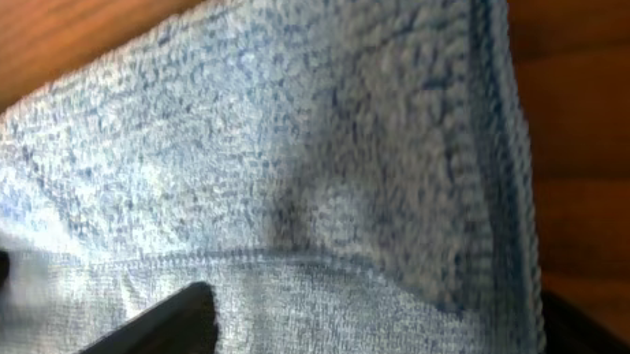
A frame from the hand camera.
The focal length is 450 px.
Operator: Please give the horizontal and the vertical move that line up the jaws with the cloth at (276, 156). (Unit: centimetres) Reply in plain English.
Robot: Translate 2.2 centimeters left and 2.9 centimeters up.
Operator: In the direction the gripper is pointing, how far off is the cloth, in centimetres? Reply in plain English.
Robot: Approximately 2.1 centimeters.
